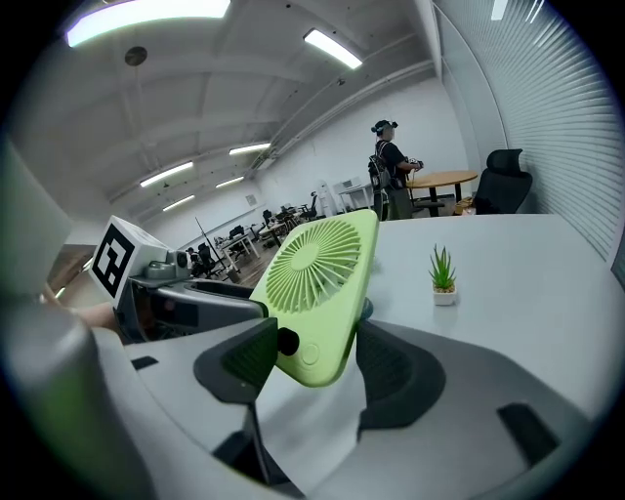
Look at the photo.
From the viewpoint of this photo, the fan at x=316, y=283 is 11 cm away.
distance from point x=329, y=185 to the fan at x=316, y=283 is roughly 476 cm
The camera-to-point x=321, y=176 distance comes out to 441 cm.
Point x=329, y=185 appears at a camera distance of 441 cm.
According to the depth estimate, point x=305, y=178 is 485 cm from the camera.
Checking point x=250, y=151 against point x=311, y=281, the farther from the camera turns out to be point x=250, y=151.
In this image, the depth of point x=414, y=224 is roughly 66 cm.
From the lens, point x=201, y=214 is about 482 cm away.
